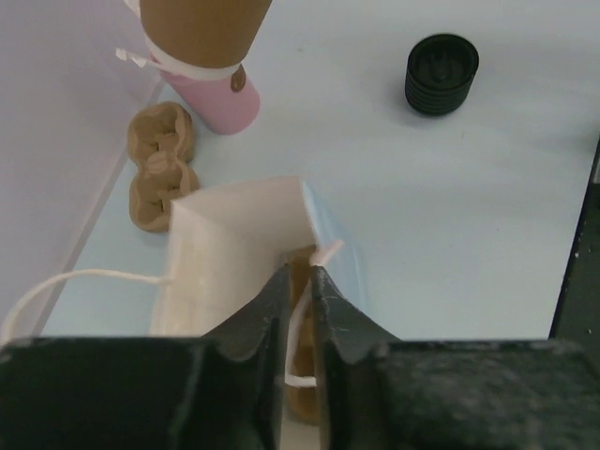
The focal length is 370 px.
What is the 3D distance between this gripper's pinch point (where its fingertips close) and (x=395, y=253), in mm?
375

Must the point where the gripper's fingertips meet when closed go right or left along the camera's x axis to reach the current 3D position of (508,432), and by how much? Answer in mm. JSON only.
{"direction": "right", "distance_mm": 19}

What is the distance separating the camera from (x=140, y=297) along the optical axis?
0.579 metres

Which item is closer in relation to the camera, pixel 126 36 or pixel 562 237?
pixel 562 237

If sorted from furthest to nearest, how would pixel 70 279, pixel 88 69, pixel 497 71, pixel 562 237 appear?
pixel 70 279
pixel 88 69
pixel 497 71
pixel 562 237

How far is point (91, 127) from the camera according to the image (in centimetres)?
61.5

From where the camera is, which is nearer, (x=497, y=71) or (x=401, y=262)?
(x=401, y=262)

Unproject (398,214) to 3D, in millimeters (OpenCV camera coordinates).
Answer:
(134, -19, 515)

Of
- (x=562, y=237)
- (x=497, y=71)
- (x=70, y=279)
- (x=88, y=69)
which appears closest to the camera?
(x=562, y=237)

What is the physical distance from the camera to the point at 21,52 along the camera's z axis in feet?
1.606

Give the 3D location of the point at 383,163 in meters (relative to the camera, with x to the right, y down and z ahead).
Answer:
(0.119, -0.095, 0.540)

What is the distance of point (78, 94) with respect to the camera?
576 mm

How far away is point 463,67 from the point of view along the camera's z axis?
0.490 meters

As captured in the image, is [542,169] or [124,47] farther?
[124,47]

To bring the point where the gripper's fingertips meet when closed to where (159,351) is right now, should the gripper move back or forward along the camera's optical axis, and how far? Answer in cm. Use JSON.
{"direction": "back", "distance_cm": 11.4}

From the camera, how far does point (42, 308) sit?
24.62 inches

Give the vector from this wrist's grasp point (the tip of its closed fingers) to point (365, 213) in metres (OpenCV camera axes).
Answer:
(0.091, -0.039, 0.378)

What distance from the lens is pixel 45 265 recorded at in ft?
2.007

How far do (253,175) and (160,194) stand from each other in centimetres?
15.3

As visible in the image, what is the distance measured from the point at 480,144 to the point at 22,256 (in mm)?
713

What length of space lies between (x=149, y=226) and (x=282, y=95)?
0.304m

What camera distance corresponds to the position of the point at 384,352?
1.63 inches

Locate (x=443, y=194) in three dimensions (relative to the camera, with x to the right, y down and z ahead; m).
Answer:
(0.195, -0.046, 0.507)

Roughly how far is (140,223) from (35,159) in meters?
0.187

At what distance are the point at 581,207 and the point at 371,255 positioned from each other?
0.271 meters

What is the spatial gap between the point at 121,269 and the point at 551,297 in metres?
0.625

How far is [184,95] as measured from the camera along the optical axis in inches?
20.89
